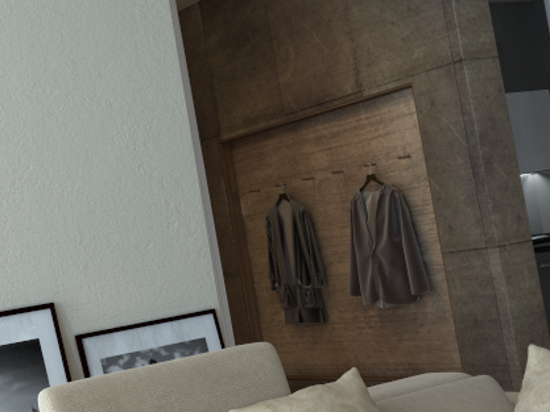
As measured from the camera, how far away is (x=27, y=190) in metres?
4.77

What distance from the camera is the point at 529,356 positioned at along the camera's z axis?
12.9 feet

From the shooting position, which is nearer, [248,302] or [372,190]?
[372,190]

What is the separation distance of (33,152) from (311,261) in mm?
3113

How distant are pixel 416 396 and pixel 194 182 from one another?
1801 millimetres

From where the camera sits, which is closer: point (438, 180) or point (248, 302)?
point (438, 180)

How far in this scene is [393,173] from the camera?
23.1ft

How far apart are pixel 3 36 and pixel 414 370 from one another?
3463mm

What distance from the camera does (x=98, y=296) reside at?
193 inches

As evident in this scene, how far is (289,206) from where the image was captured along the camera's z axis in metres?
7.82

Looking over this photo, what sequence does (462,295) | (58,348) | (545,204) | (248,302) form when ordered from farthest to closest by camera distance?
(545,204)
(248,302)
(462,295)
(58,348)

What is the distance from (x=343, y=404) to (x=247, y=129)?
4.65 m

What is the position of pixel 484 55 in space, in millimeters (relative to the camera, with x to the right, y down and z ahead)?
(1122, -813, 6455)

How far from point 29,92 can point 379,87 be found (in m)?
2.64

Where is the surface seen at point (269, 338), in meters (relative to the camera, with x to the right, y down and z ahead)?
(-0.04, 0.93, 8.23)

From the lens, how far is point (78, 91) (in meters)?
4.97

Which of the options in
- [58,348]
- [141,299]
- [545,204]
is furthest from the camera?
[545,204]

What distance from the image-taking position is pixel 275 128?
7.90m

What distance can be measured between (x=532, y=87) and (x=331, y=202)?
12.6 feet

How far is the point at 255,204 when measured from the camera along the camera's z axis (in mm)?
8187

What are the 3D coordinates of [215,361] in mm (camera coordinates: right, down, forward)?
(-177, 462, 3486)

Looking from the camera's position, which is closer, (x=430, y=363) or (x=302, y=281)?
(x=430, y=363)

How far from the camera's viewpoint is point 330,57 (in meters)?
7.20
